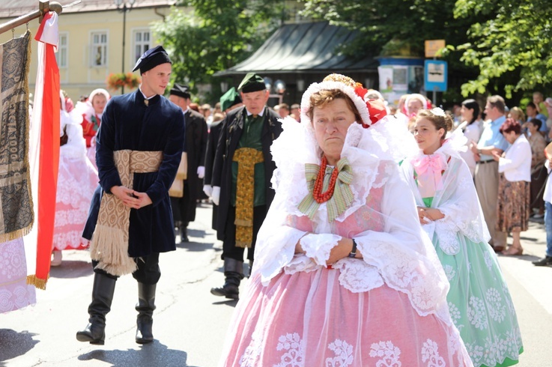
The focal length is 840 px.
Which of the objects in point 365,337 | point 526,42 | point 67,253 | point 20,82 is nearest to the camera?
point 365,337

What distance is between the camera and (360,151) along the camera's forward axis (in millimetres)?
3835

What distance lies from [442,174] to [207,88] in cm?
3003

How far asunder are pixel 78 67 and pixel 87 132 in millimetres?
31905

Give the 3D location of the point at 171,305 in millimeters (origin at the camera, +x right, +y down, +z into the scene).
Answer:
(-932, 1089, 7482)

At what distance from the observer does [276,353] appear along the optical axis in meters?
3.52

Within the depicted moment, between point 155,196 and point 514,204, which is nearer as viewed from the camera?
point 155,196

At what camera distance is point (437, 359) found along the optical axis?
361cm

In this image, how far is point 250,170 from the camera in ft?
25.5

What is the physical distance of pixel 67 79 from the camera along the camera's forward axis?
137 feet

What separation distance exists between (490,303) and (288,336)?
2288 mm

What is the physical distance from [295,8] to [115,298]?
2700 centimetres

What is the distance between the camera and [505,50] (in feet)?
44.6

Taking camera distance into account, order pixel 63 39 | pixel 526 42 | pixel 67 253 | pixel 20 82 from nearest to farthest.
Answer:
pixel 20 82 < pixel 67 253 < pixel 526 42 < pixel 63 39

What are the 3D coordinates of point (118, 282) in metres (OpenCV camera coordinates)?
(-1.57, 0.99, 8.40)

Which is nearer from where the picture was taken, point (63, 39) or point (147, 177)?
point (147, 177)

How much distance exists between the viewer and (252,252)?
8.20 meters

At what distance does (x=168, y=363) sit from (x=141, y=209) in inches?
43.2

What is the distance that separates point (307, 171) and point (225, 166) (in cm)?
398

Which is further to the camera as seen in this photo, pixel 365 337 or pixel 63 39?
pixel 63 39

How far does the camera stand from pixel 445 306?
151 inches

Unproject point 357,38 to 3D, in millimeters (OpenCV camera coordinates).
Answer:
(2378, -4221, 24524)

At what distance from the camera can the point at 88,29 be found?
1548 inches
